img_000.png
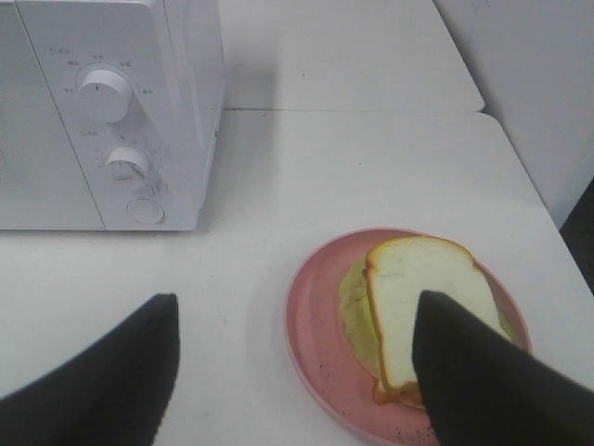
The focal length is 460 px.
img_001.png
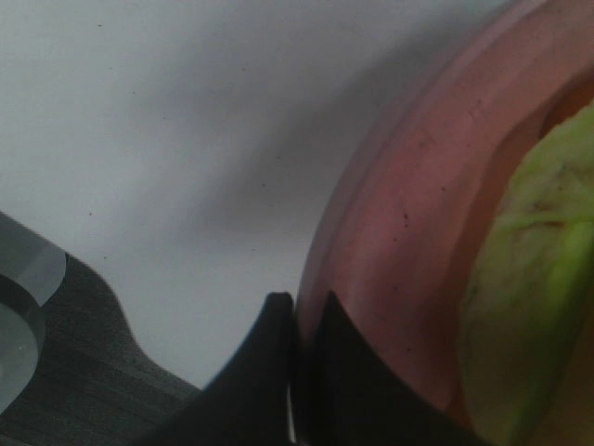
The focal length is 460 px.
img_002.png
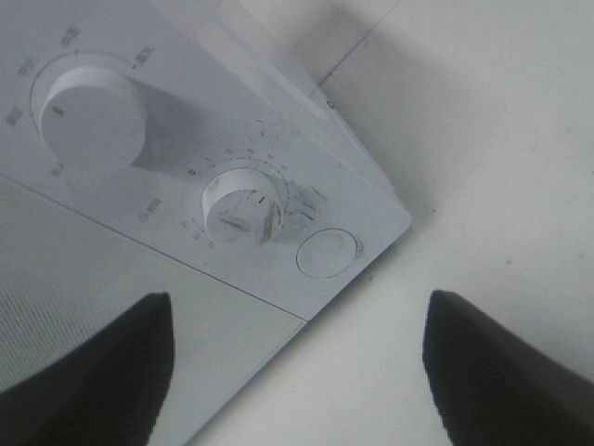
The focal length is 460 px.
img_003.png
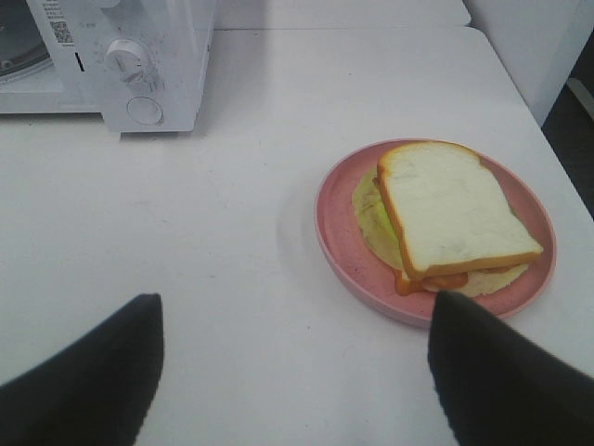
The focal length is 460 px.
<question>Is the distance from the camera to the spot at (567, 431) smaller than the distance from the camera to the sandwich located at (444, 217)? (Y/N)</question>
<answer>Y</answer>
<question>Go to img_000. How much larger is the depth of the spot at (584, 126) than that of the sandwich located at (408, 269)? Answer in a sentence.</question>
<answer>It's 75 mm farther away.</answer>
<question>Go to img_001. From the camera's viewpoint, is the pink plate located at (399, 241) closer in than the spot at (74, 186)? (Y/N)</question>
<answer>Y</answer>
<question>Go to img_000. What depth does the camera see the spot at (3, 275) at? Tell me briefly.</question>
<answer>Roughly 462 mm from the viewpoint.</answer>
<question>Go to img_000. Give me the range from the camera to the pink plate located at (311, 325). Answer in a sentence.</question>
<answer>I'd estimate 428 mm.</answer>
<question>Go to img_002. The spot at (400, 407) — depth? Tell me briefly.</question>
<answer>Approximately 236 mm.</answer>
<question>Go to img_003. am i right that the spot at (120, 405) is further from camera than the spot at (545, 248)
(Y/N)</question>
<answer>N</answer>
